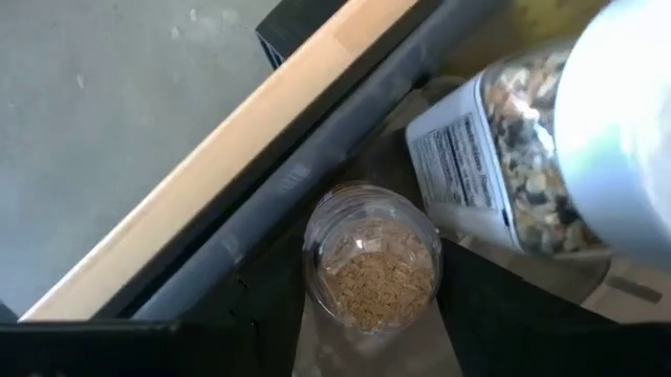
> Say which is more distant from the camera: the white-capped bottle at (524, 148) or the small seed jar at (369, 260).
small seed jar
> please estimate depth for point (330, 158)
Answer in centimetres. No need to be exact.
11
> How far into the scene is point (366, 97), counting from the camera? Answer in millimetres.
106
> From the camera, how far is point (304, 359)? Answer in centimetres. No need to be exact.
15
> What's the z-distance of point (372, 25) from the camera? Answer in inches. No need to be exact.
4
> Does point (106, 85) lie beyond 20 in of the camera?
Yes.
